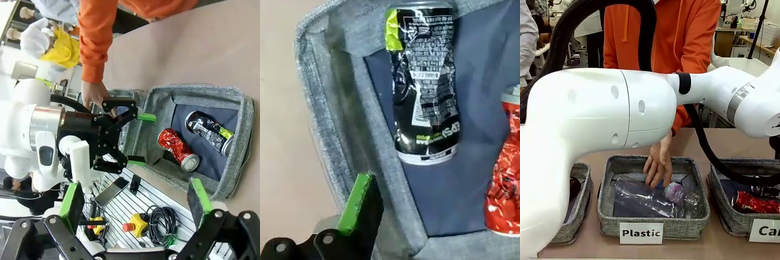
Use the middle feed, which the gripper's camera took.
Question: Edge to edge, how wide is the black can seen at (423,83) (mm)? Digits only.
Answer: 54

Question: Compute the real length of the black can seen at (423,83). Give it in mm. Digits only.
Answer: 131

